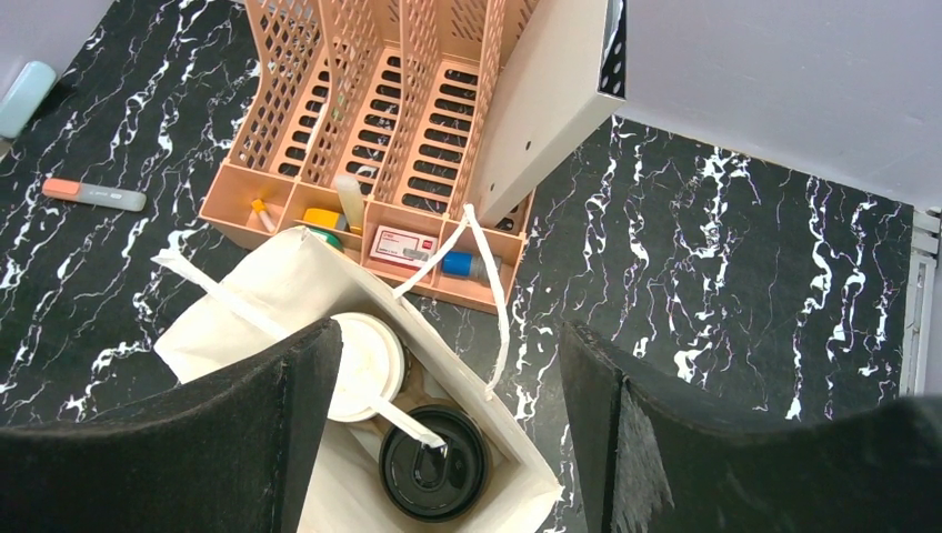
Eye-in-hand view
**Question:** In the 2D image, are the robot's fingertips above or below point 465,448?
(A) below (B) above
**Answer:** B

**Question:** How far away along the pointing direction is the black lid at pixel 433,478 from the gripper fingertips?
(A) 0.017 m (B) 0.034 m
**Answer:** B

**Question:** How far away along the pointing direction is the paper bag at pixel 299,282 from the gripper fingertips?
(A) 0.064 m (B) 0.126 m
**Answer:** B

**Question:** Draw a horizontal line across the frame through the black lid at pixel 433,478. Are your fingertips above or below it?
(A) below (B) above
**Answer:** B

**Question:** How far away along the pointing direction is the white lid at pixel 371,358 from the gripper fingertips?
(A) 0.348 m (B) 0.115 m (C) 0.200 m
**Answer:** B

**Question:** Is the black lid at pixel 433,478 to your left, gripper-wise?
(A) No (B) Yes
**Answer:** B

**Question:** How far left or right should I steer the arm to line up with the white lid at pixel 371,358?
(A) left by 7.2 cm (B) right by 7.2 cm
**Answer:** A

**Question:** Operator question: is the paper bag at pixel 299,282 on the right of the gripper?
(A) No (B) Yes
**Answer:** A

